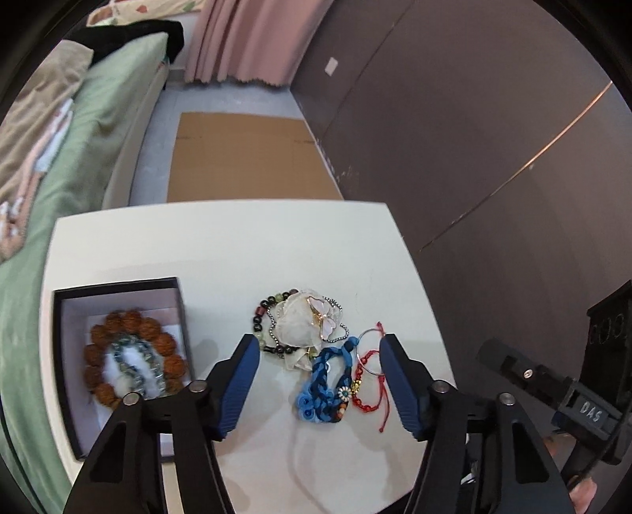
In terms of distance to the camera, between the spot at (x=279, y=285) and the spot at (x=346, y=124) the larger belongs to the spot at (x=346, y=124).
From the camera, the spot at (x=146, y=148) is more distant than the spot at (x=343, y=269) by 0.45m.
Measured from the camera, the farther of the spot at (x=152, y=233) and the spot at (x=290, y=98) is the spot at (x=290, y=98).
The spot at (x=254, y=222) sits 0.25m from the camera.
